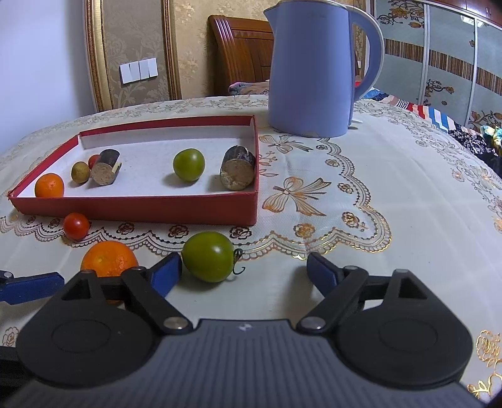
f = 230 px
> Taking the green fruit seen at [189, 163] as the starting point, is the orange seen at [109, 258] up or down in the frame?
down
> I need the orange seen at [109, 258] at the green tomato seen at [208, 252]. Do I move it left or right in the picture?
right
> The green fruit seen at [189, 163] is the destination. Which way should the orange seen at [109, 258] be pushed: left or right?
right
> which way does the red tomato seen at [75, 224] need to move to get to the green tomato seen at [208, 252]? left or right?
right
